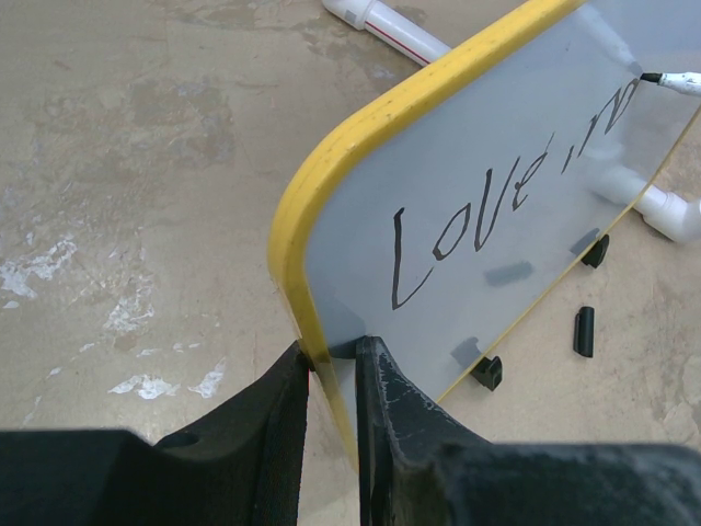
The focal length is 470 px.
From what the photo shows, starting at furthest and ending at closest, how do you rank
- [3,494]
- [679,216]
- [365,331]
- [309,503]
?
[679,216] > [309,503] > [365,331] > [3,494]

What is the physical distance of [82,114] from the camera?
0.36m

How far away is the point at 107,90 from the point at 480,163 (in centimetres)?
34.5

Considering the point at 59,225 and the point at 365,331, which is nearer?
the point at 365,331

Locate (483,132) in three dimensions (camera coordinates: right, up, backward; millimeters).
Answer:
(32, 32, -113)

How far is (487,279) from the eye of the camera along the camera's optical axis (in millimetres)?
205

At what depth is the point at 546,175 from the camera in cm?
17.1

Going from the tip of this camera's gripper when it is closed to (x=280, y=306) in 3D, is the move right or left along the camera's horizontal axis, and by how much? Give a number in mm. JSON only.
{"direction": "left", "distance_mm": 47}

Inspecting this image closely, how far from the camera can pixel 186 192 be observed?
0.35 meters

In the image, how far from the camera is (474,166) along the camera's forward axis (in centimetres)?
12.2

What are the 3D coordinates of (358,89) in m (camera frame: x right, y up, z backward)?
(0.008, 0.152, -0.412)

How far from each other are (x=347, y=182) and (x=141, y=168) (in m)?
0.31

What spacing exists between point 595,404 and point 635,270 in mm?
132

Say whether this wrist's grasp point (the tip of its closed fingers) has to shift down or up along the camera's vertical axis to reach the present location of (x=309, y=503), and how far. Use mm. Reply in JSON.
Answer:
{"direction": "down", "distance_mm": 135}

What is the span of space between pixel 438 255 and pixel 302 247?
6.4 cm

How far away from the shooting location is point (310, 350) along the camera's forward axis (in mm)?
119

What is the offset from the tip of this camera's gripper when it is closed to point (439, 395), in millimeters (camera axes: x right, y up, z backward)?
(65, -65, -172)

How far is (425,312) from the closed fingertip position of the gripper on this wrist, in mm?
38

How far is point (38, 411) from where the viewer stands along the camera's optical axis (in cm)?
29.7

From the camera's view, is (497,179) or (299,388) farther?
(497,179)

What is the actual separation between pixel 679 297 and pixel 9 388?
53.2 cm

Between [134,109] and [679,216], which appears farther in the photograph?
[679,216]

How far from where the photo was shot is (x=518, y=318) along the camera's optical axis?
1.164 feet

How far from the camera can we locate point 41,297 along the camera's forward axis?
31.5 cm

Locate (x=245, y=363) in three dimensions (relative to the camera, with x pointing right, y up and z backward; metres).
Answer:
(-0.073, -0.070, -0.329)

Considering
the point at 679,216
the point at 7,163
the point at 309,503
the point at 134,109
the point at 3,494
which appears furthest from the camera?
the point at 679,216

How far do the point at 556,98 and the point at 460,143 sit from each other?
4.5 cm
